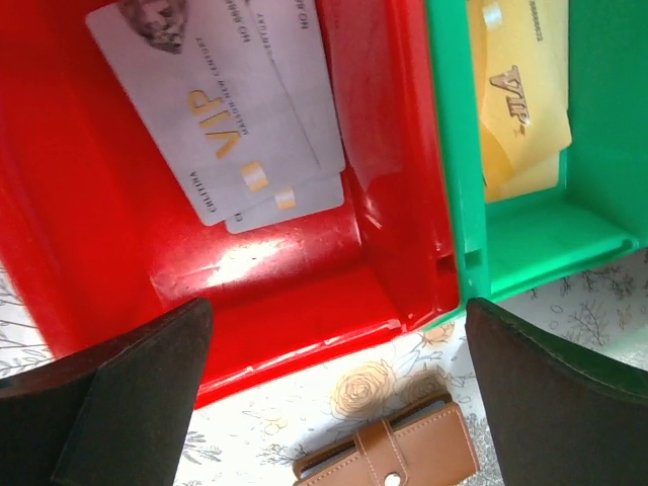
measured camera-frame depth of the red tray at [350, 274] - 21.1 cm
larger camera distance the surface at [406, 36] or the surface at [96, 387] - The surface at [406, 36]
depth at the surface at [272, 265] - 20.6 cm
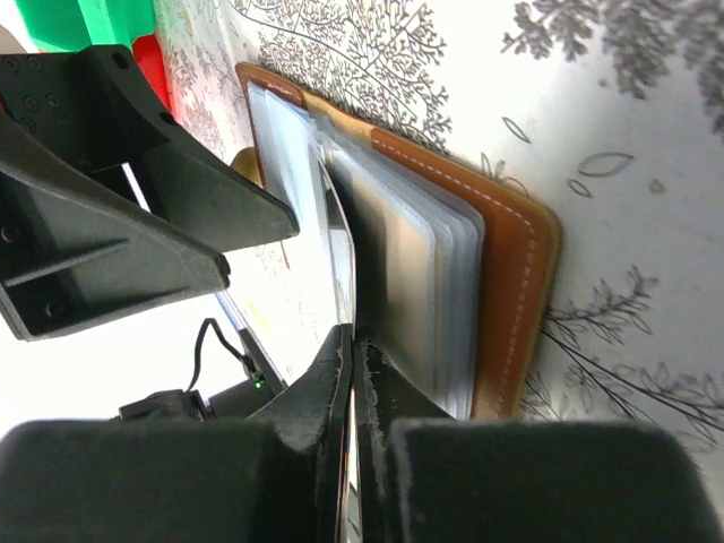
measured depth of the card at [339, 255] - 15.9 cm
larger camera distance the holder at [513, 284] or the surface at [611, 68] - The holder at [513, 284]
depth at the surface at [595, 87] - 7.0 cm
